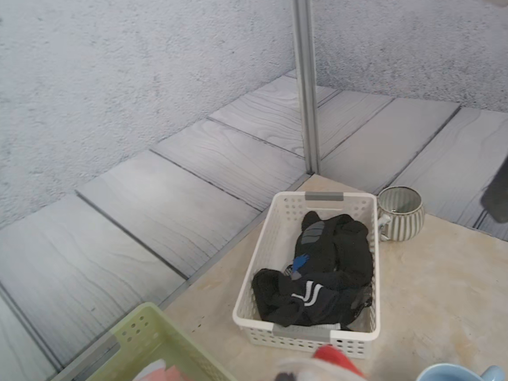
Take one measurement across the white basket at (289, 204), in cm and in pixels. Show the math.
Actual size ≈ 28.1 cm
Opposite edges: (305, 350), (310, 192)
Size in pixels = √((310 − 305)² + (350 − 192)²) = 158 px
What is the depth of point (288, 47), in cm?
66.5
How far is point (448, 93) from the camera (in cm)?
56.4
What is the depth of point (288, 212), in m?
0.621
